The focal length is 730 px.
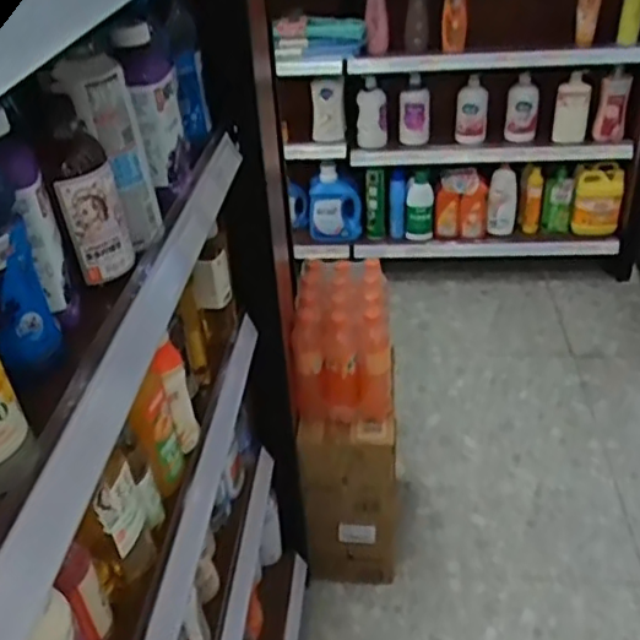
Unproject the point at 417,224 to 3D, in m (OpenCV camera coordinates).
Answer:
(0.381, -0.371, 2.853)

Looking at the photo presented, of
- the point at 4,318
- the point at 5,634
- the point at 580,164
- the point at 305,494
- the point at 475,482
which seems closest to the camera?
the point at 5,634

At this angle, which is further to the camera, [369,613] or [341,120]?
[341,120]

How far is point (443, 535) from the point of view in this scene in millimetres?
1783

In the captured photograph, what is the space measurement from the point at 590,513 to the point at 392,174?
138.1cm

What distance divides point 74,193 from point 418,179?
85.81 inches

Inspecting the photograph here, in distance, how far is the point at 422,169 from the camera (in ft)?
8.667

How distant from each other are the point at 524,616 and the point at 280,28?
1943mm

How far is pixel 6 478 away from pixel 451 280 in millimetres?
2523

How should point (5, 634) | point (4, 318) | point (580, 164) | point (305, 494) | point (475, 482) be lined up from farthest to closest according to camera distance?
point (580, 164) > point (475, 482) > point (305, 494) > point (4, 318) > point (5, 634)

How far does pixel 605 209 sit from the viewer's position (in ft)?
8.810

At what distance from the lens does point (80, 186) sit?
0.614 meters

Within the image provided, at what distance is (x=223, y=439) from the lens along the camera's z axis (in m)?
1.178

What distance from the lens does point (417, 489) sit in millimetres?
2001

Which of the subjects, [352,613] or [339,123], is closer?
[352,613]

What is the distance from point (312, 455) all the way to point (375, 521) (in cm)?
24.5

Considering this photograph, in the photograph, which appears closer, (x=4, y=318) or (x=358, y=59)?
(x=4, y=318)

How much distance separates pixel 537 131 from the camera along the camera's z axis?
2777mm

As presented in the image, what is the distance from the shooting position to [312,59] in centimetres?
251.5

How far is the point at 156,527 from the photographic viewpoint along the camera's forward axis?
0.818 metres

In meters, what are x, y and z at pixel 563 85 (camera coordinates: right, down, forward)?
(0.825, -0.795, 2.476)

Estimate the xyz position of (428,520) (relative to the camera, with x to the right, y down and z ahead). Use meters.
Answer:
(0.270, 0.499, 1.816)

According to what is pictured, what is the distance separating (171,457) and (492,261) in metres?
2.115
